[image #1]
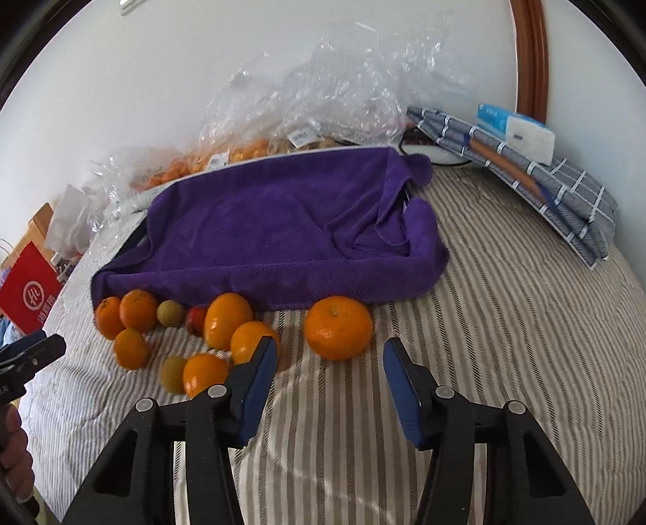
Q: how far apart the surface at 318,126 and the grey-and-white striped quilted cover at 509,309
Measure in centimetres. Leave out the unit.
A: 33.1
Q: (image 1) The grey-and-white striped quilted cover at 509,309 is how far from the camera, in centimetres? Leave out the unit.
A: 14.7
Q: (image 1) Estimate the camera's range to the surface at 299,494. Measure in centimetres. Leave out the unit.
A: 9.1
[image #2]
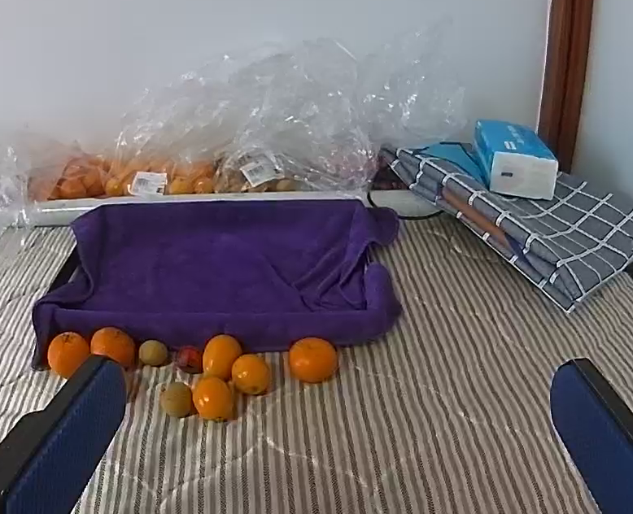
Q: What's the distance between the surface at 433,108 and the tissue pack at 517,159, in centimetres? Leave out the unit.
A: 12.3
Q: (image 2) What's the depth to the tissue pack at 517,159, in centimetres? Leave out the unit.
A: 57.3
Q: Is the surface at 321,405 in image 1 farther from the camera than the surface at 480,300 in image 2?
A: no
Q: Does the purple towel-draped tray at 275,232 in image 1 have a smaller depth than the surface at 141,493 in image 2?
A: yes
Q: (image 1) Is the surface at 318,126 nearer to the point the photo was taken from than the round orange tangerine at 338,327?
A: no
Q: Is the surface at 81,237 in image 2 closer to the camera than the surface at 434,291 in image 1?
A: no
